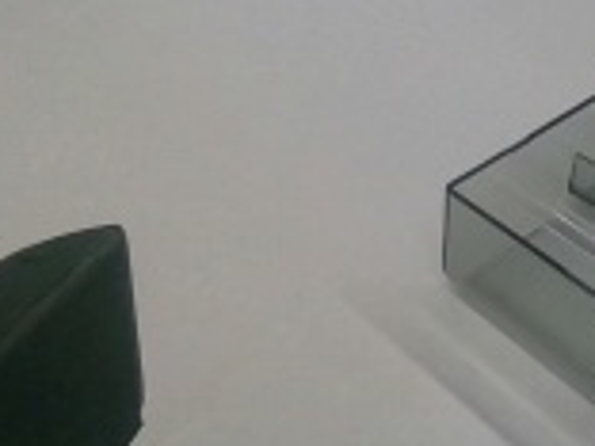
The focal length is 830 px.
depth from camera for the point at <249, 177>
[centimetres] Maybe 29.6 cm.
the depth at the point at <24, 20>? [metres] It's 0.379 m away.
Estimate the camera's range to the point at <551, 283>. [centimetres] I'd say 20.4 cm.
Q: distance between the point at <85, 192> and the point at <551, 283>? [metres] Somewhere around 0.164 m.
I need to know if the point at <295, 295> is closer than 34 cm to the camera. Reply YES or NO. YES
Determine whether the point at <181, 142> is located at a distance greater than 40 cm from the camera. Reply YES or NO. NO
